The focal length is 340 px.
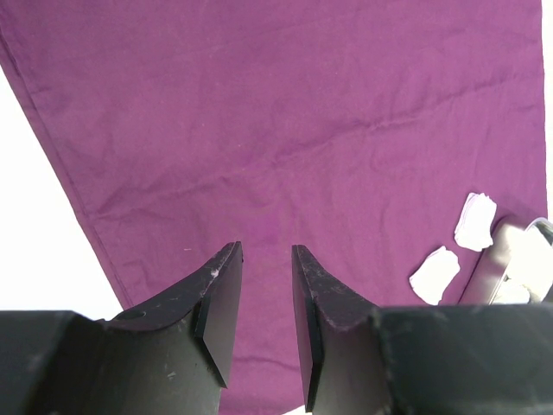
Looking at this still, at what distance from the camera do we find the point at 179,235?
327 millimetres

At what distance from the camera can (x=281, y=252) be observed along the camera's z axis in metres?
0.372

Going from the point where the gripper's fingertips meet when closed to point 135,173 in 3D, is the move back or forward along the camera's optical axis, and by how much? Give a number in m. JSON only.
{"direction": "forward", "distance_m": 0.152}

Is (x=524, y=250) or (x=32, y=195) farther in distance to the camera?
(x=524, y=250)

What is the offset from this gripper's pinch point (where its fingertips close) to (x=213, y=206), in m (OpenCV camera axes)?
(-0.058, -0.022, 0.185)

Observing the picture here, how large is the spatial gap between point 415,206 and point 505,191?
165mm

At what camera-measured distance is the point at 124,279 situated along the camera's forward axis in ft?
1.035

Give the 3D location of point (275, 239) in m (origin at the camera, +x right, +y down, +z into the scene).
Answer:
(-0.004, 0.029, 0.366)

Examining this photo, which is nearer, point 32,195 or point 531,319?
point 531,319

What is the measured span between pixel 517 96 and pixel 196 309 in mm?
541

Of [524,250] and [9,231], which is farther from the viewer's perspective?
[524,250]

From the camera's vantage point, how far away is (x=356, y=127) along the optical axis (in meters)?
0.376

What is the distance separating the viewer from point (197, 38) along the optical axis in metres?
0.300

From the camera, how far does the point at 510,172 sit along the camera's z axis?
479mm

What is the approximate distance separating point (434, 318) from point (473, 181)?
19.40 inches

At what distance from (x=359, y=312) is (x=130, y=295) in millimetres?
299

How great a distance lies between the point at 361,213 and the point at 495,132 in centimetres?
23.1

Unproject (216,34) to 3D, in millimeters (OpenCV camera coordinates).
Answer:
(-57, -162, 305)

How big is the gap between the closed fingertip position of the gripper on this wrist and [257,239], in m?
0.211

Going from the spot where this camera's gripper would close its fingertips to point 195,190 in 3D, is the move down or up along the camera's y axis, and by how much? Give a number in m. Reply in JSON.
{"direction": "up", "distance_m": 0.037}

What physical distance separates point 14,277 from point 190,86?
0.734 ft

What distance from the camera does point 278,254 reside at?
37.1 centimetres

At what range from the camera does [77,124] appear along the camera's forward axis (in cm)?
27.7

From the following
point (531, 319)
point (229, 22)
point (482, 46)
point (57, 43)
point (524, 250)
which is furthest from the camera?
point (524, 250)

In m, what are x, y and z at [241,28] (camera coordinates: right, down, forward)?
(-0.035, -0.171, 0.313)

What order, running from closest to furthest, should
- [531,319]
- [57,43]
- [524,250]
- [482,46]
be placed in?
[531,319] < [57,43] < [482,46] < [524,250]

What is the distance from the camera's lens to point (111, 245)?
30.5 centimetres
